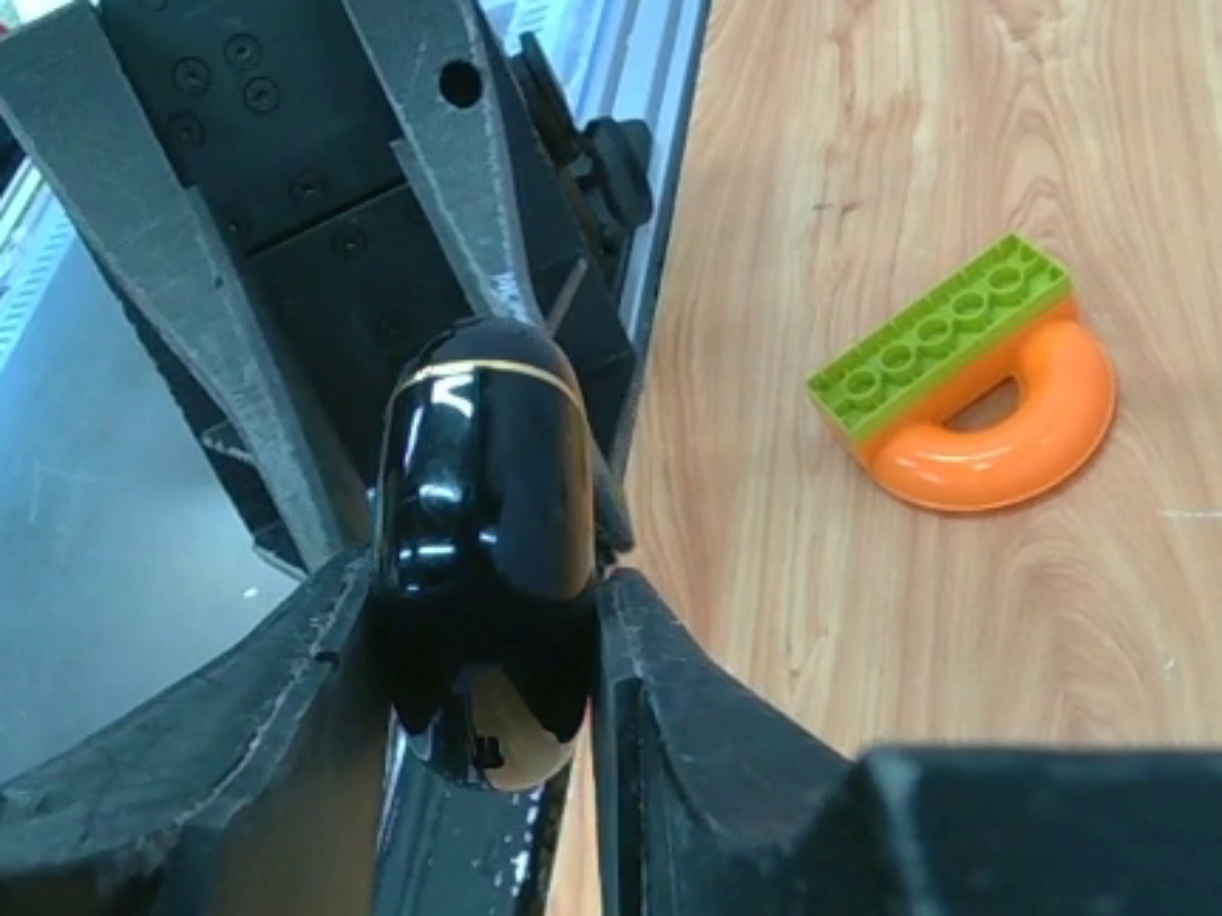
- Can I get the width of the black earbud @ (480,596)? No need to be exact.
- 1 in
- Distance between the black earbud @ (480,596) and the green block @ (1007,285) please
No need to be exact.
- 15 in
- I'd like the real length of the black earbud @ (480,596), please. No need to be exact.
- 2 in
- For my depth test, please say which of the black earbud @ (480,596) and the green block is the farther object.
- the green block
